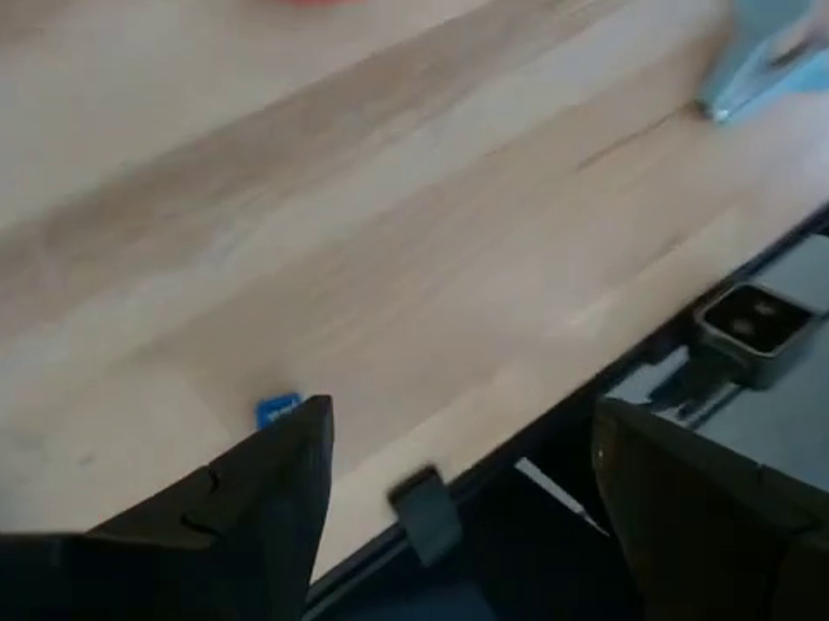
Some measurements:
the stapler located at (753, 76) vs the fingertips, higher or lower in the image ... Higher.
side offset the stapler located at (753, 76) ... Right: 14 centimeters.
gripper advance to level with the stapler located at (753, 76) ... 16 centimeters.
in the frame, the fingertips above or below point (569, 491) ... Above.
